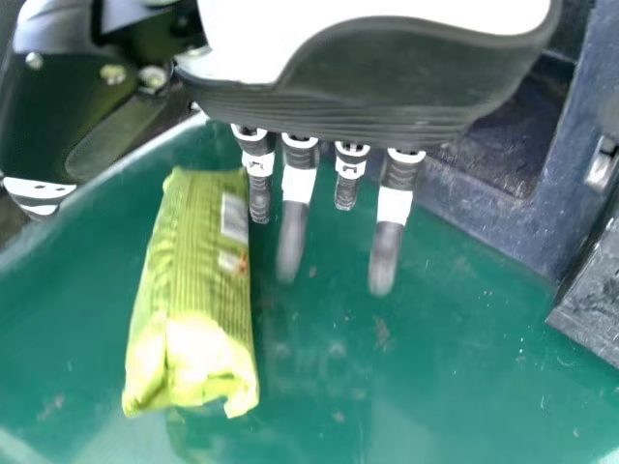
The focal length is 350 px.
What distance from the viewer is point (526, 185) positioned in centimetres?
19.0

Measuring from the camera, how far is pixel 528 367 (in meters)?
0.148

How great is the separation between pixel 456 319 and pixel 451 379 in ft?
0.118

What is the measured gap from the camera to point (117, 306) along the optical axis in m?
0.173

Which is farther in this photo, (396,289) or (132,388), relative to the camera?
(396,289)

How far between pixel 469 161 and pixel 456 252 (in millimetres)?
58

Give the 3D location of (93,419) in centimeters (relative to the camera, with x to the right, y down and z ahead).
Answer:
(-10.6, 9.7, 12.3)

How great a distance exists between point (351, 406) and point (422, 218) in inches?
5.35

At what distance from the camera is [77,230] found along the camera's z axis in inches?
8.51

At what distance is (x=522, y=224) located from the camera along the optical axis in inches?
7.08

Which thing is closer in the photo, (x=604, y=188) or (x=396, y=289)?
(x=604, y=188)

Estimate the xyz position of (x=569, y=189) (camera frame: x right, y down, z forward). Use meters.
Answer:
(0.122, -0.010, 0.149)

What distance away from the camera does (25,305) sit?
0.541 ft

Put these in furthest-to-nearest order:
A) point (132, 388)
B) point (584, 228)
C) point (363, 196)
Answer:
point (363, 196) → point (584, 228) → point (132, 388)

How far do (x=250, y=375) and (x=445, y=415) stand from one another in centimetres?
8.7

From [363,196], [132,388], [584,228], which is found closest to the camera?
[132,388]

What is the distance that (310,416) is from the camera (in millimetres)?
136

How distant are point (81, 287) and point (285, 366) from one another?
5.28 inches

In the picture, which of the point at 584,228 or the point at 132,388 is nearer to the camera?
the point at 132,388

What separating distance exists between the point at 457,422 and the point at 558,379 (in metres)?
0.061

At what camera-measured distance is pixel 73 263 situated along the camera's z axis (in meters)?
0.194

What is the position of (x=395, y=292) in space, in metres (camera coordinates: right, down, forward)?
(0.040, 0.046, 0.191)

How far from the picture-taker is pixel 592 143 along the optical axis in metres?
0.130
